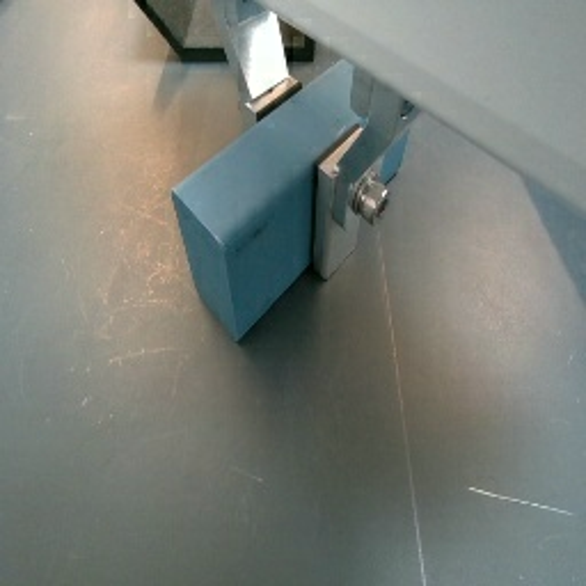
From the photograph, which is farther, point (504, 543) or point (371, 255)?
point (371, 255)

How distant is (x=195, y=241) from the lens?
126 mm

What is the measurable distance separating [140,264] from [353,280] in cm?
8.6

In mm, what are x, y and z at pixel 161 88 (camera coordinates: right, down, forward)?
(-71, -87, 200)

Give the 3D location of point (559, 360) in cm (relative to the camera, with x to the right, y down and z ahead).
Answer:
(9.6, 1.8, 12.4)

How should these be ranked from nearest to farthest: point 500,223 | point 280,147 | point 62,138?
point 280,147 → point 500,223 → point 62,138

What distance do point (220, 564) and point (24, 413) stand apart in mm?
76

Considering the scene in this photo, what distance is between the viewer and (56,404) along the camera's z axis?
11.8 centimetres

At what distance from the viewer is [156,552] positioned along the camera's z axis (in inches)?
3.90

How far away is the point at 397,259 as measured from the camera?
0.475 feet

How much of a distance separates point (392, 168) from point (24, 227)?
164mm

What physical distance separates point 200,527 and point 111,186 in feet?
0.401

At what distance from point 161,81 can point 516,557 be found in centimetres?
22.5

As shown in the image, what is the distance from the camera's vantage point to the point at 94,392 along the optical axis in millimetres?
120

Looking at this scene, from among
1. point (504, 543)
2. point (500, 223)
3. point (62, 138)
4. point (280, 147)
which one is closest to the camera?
point (504, 543)

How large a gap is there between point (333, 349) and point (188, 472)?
2.22 inches

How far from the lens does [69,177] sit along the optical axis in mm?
168

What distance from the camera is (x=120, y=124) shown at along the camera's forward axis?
18.6cm

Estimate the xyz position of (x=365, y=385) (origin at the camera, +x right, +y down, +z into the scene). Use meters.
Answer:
(0.027, 0.024, 0.121)

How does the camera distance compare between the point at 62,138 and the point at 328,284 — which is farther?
the point at 62,138

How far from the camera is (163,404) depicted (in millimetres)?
118

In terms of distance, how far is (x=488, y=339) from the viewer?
0.128 metres

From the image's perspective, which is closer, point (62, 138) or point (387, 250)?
point (387, 250)
